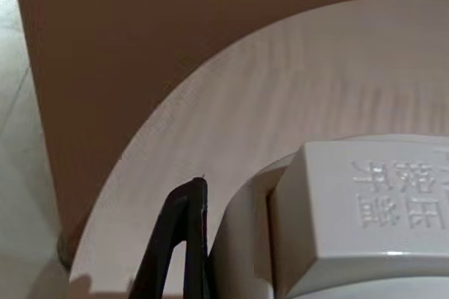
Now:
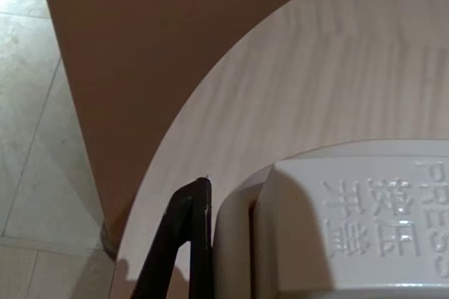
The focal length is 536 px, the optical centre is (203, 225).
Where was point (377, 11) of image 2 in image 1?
[323, 51]
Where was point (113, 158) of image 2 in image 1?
[74, 170]
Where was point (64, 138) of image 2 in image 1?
[26, 148]
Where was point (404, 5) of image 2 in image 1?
[346, 48]
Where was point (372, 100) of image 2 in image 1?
[313, 129]
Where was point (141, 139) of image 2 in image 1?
[103, 153]
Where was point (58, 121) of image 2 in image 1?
[22, 131]
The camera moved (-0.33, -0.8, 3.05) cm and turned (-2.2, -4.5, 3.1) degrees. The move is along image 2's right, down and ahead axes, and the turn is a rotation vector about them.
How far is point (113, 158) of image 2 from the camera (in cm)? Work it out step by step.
Same point in image 1: (74, 170)
Lens distortion: small
With the camera's turn undone = (74, 170) rotated by (2.2, 4.5, -3.1) degrees = (114, 156)
Parallax in y = 156 - 158 = -2 px, too small to triangulate
Depth by eye ≈ 77.8 cm
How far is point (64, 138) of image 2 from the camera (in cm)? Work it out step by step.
Same point in image 1: (26, 148)
Lens distortion: small
With the camera's turn undone = (26, 148) rotated by (2.2, 4.5, -3.1) degrees = (66, 137)
Parallax in x = 66 - 64 = 2 px, too small to triangulate
Depth by eye ≈ 123.4 cm
